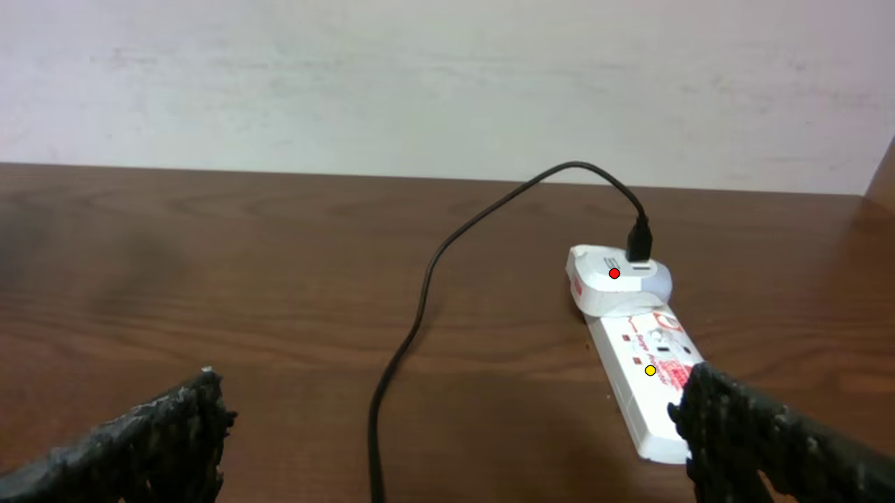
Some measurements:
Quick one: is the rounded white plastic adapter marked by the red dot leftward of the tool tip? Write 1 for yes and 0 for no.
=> 0
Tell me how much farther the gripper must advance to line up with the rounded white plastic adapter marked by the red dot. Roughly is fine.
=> 22 cm.
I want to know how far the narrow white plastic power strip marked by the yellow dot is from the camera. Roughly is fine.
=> 29 cm.
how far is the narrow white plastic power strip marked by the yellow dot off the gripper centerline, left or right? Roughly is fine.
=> Right 13 cm.
